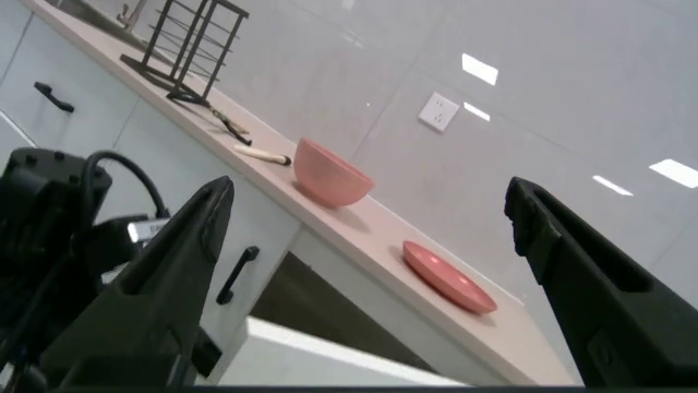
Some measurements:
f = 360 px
How far does the spot at pixel [362, 111] lie from the point of view of this shot?
[a] 64.1 cm
[b] 109.3 cm
Answer: [b] 109.3 cm
distance from camera to the spot at pixel [183, 105]?
[a] 35.0 cm
[b] 63.8 cm
Answer: [b] 63.8 cm
How far back from the lens is the spot at pixel [664, 131]?
[a] 83.9 cm
[b] 59.6 cm
Answer: [a] 83.9 cm
